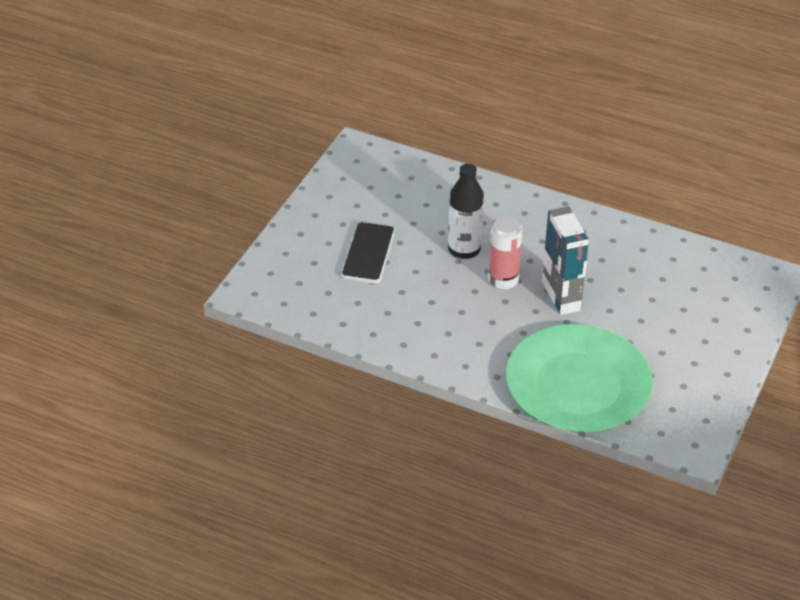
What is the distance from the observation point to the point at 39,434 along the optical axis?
3.54 m

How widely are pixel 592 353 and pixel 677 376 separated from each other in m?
0.15

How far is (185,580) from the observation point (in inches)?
128.88

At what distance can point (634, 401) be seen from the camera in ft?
9.07

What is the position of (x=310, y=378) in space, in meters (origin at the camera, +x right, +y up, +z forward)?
(-0.193, -0.169, 3.657)

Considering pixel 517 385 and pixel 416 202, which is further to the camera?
pixel 416 202

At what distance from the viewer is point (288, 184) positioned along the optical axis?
4116 mm

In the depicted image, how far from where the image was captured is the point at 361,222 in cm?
308.3

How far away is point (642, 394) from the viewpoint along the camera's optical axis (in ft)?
9.10

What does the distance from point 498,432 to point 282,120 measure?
45.63 inches

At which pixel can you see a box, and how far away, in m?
[564, 260], 2.844 m

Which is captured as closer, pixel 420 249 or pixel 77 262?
pixel 420 249

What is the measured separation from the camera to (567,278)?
2.87m

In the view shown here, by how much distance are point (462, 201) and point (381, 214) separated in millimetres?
226

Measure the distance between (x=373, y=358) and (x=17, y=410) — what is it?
1068 mm

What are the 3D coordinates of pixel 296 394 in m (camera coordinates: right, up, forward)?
(-0.221, -0.202, 3.623)

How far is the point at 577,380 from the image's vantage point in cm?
281.2

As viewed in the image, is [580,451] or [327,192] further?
[580,451]

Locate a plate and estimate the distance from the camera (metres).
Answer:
[579,377], 2.817 metres
